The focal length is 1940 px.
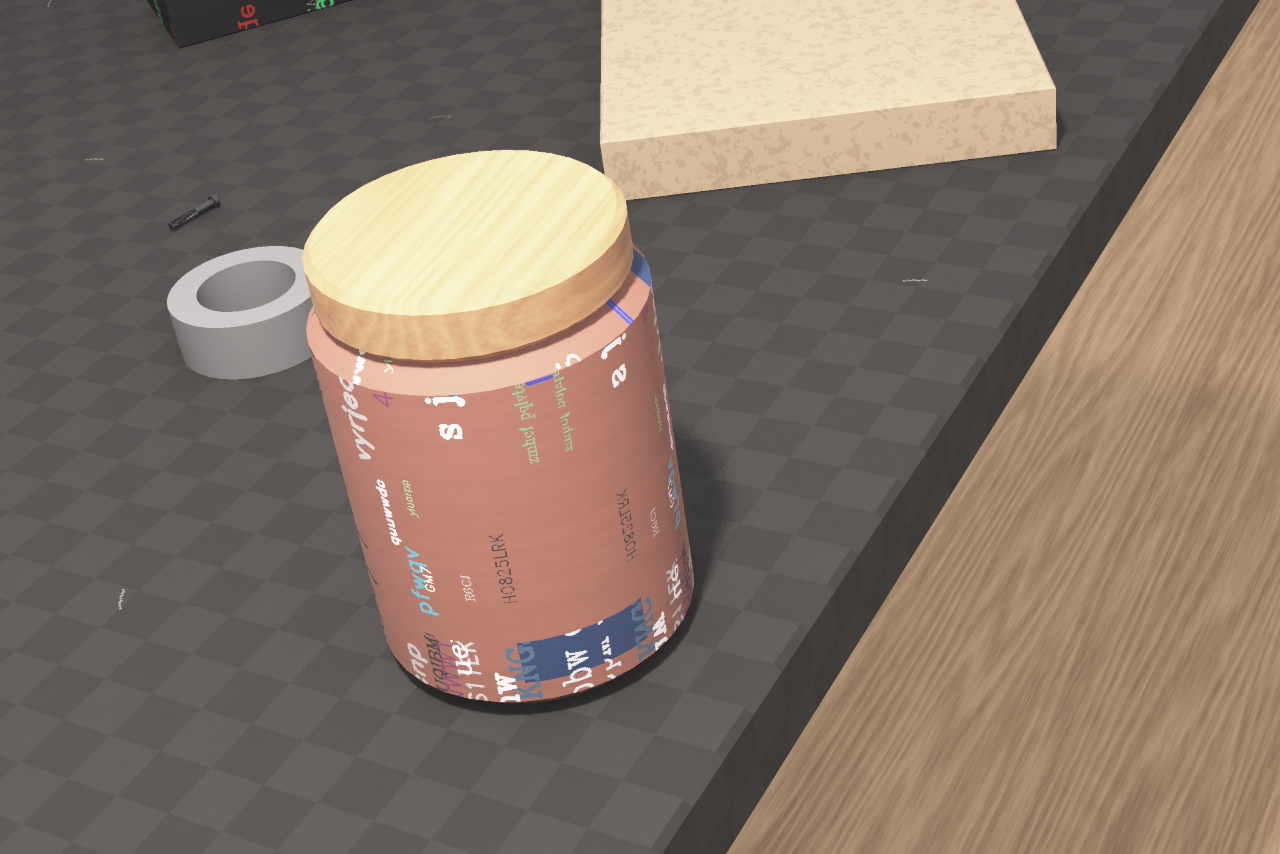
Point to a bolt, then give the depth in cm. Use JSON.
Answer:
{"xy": [195, 212], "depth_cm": 70.2}

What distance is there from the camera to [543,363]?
1.346ft

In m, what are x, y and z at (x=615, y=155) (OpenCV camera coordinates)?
(-0.008, -0.093, 0.662)

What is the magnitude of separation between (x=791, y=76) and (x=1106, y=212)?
12.0 cm

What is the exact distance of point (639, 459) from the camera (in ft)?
1.439

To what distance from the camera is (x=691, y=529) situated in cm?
51.3

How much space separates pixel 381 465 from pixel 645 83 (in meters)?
0.303

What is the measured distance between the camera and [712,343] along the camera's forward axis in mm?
589

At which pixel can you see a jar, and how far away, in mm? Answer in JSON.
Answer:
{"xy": [502, 422], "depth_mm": 413}

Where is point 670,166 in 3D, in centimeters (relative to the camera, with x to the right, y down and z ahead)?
(1.0, -8.9, 66.5)

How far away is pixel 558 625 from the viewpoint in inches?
17.53

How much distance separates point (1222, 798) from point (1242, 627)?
228 mm

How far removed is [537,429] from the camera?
1.364 feet

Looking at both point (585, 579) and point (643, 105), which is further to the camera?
point (643, 105)

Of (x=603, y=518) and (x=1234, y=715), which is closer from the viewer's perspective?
(x=603, y=518)

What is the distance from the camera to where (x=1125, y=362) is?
222.9 centimetres

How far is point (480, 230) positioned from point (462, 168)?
3.2 centimetres

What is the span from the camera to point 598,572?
44.2 cm

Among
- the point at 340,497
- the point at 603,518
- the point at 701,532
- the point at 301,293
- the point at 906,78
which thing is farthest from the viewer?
the point at 906,78
